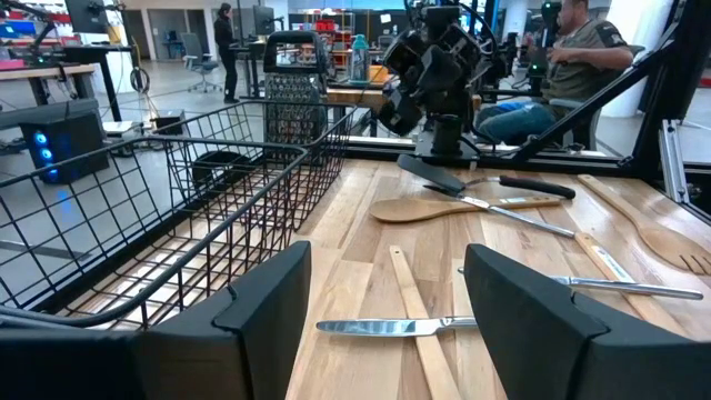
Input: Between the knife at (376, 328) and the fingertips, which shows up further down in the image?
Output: The knife at (376, 328).
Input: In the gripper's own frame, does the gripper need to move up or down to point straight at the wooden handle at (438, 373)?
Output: Down.
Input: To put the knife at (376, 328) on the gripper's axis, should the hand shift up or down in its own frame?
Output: Down.
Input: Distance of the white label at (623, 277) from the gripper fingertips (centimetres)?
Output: About 39.1 centimetres.
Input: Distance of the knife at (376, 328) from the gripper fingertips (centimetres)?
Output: About 22.0 centimetres.
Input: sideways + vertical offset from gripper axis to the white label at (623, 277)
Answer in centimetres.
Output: Right: 27.4 centimetres, down: 14.9 centimetres.
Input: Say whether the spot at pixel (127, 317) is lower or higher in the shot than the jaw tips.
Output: Lower.
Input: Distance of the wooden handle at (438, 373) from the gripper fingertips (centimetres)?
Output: About 20.1 centimetres.
